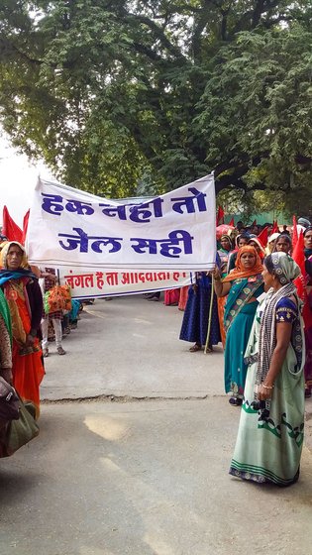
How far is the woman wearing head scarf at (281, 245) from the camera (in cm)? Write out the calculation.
Edges: (284, 232), (284, 252)
Real size ≈ 22.6 cm
Size in the image = 252 − 232 = 20 px
Focal length ≈ 510 px
Distance from the camera = focal length × real size ÷ size in the image = 510 × 22.6 ÷ 20 = 576.3 cm
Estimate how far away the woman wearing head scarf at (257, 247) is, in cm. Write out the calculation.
Edges: (250, 237), (264, 256)
Real size ≈ 25.3 cm
Size in the image = √((264 − 250)² + (256 − 237)²) = 24 px
Distance from the camera = focal length × real size ÷ size in the image = 510 × 25.3 ÷ 24 = 537.6 cm
